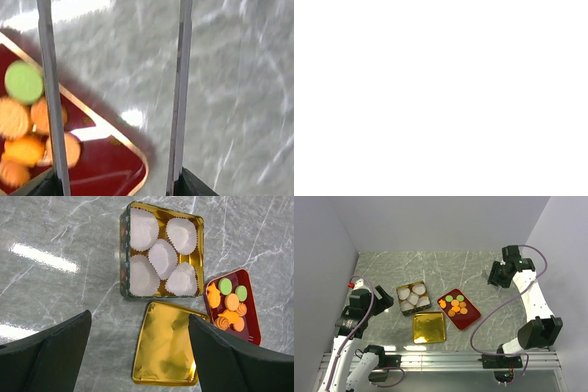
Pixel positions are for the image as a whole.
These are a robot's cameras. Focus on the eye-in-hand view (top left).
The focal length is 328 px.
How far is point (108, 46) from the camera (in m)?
0.328
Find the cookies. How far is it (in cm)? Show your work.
Location: (12, 117)
Edges: (10, 98), (10, 139)
Span in pixels = 139 - 98 = 41 px
Actual span ≈ 4.8 cm
Depth = focal length · actual span / span in pixels = 328 · 4.8 / 41 = 38.4 cm
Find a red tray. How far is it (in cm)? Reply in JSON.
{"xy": [99, 177], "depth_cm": 38.8}
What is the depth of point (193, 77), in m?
0.325
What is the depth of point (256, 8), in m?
0.290
